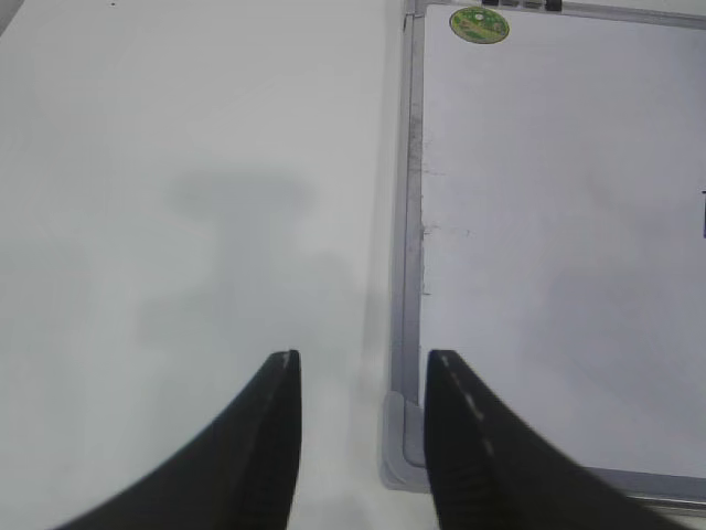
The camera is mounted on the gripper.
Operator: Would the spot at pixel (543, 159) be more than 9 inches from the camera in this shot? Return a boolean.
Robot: true
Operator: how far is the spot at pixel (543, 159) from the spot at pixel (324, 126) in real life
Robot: 6.4 inches
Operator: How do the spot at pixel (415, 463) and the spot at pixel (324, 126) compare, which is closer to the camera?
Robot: the spot at pixel (415, 463)
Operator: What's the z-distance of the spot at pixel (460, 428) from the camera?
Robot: 3.4 inches
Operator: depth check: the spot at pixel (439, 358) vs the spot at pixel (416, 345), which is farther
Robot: the spot at pixel (416, 345)
